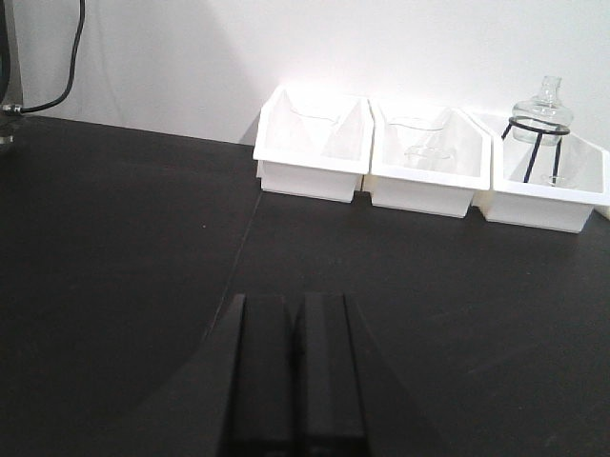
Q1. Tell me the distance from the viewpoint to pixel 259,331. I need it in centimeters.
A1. 9.8

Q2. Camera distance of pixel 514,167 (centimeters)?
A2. 68.9

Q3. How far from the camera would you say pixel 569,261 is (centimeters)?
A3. 57.1

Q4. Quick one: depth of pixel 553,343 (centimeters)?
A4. 42.3

